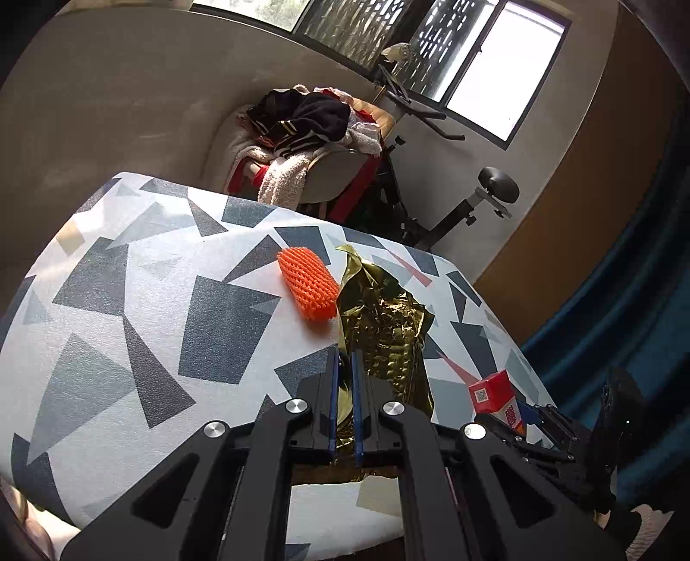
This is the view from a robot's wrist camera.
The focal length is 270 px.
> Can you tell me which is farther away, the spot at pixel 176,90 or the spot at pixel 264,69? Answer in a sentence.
The spot at pixel 264,69 lies farther out.
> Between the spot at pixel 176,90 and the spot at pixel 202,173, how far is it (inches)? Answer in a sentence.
It comes to 17.0 in.
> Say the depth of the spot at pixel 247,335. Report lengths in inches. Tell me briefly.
Around 11.3 in.
